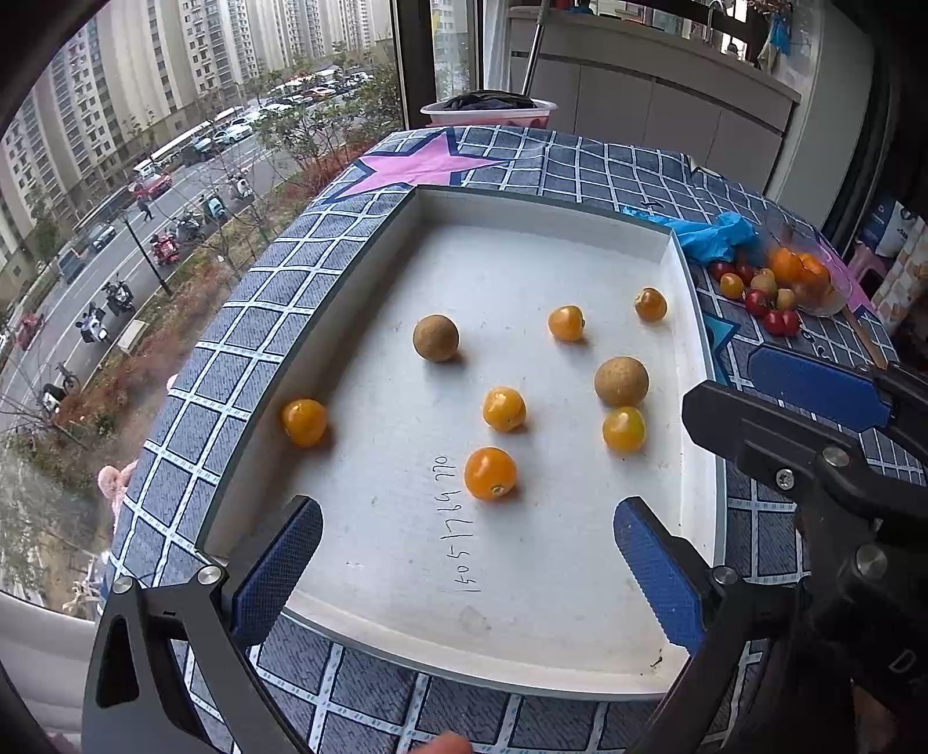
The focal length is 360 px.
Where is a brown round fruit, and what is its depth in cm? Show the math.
Pixel: (436, 336)
Edge pixels: (435, 314), (435, 362)
Size in pixels = 362 - 314 = 48 px
Actual size ≈ 2.4 cm
Depth = focal length * actual size / size in pixels = 360 * 2.4 / 48 = 18.0 cm
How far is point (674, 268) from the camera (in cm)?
21.0
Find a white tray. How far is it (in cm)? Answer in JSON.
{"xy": [546, 611], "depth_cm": 12.4}
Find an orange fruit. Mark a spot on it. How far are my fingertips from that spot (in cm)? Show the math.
Where the fingertips would meet: pixel (467, 490), depth ≈ 13.1 cm
Orange fruit: pixel (488, 470), depth ≈ 13.9 cm
Ahead = object depth - fingertip depth = 13.9 - 13.1 = 0.8 cm
Right of the fingertips ≈ 0.8 cm
Down from the fingertips ≈ -0.6 cm
Straight-line distance = sqrt(ahead^2 + right^2 + down^2) = sqrt(0.8^2 + 0.8^2 + (-0.6)^2) = 1.3 cm
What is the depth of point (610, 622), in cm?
11.9
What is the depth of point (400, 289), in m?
0.225
